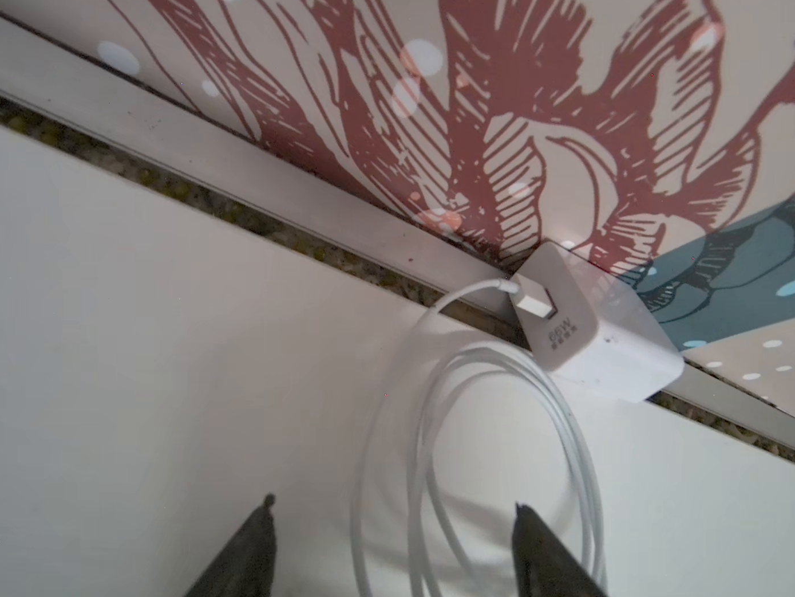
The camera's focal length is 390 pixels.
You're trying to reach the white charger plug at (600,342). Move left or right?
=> right
